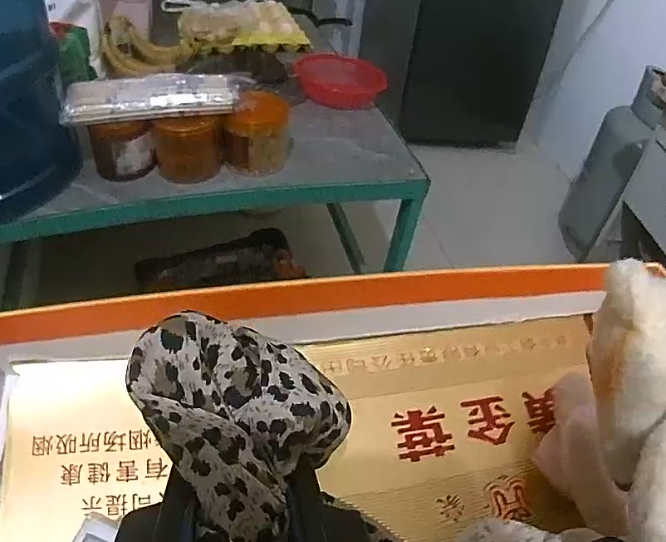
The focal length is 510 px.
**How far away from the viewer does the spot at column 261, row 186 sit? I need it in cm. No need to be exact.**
73 cm

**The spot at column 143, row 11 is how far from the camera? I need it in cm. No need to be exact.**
95 cm

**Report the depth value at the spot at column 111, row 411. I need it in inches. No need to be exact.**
6 in

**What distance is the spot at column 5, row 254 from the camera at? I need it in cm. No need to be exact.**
97 cm

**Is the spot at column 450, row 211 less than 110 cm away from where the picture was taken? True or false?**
false

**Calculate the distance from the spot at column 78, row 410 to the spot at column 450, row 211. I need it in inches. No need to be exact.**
61 in

